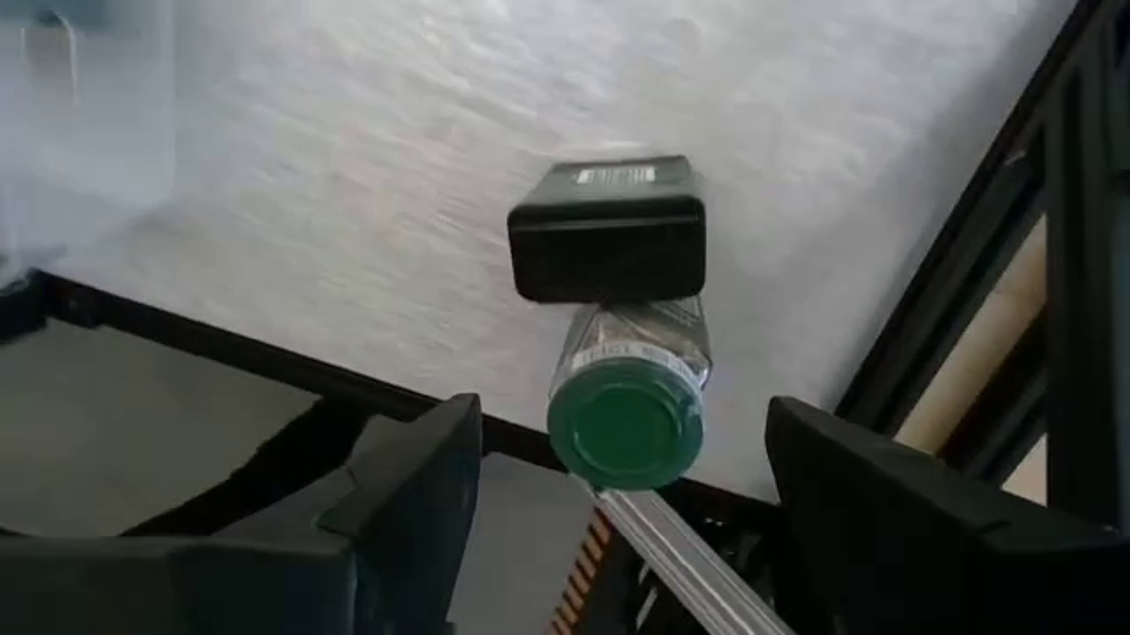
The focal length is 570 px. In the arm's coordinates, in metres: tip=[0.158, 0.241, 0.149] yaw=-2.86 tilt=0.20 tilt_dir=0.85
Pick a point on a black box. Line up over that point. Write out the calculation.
Black box: pixel (606, 226)
Going straight down, the gripper lands at: (649, 280)
Error right in the image: about -0.013 m
Error up in the image: about 0.015 m
Image right, in the arm's axes = (cos(yaw), sin(yaw)) = (cos(-2.86), sin(-2.86)) = (-0.961, -0.278)
Image up, in the arm's axes = (-sin(yaw), cos(yaw)) = (0.278, -0.961)
Move = error right * image right + error up * image up = -0.013 * (-0.961, -0.278) + 0.015 * (0.278, -0.961) = (0.017, -0.011) m
New position = tip + move = (0.158, 0.241) + (0.017, -0.011) = (0.175, 0.230) m
Distance to move = sqrt(0.017^2 + (-0.011)^2) = 0.02025 m
Lined up to begin with (within 0.02 m)? 0.02025 >= 0.02, so no
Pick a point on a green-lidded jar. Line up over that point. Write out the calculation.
Green-lidded jar: pixel (632, 369)
Going straight down, the gripper lands at: (649, 280)
Error right in the image: about -0.002 m
Error up in the image: about -0.016 m
Image right, in the arm's axes = (cos(yaw), sin(yaw)) = (cos(-2.86), sin(-2.86)) = (-0.961, -0.278)
Image up, in the arm's axes = (-sin(yaw), cos(yaw)) = (0.278, -0.961)
Move = error right * image right + error up * image up = -0.002 * (-0.961, -0.278) + (-0.016) * (0.278, -0.961) = (-0.003, 0.016) m
New position = tip + move = (0.158, 0.241) + (-0.003, 0.016) = (0.155, 0.257) m
Distance to move = sqrt((-0.003)^2 + 0.016^2) = 0.016 m
Lined up to begin with (within 0.02 m)? 0.016 < 0.02, so yes
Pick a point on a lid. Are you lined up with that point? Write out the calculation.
Lid: pixel (625, 408)
Going straight down, the gripper lands at: (649, 280)
Error right in the image: about -0.003 m
Error up in the image: about -0.026 m
Image right, in the arm's axes = (cos(yaw), sin(yaw)) = (cos(-2.86), sin(-2.86)) = (-0.961, -0.278)
Image up, in the arm's axes = (-sin(yaw), cos(yaw)) = (0.278, -0.961)
Move = error right * image right + error up * image up = -0.003 * (-0.961, -0.278) + (-0.026) * (0.278, -0.961) = (-0.004, 0.026) m
New position = tip + move = (0.158, 0.241) + (-0.004, 0.026) = (0.154, 0.267) m
Distance to move = sqrt((-0.004)^2 + 0.026^2) = 0.026 m
Lined up (within 0.02 m)? 0.026 >= 0.02, so no
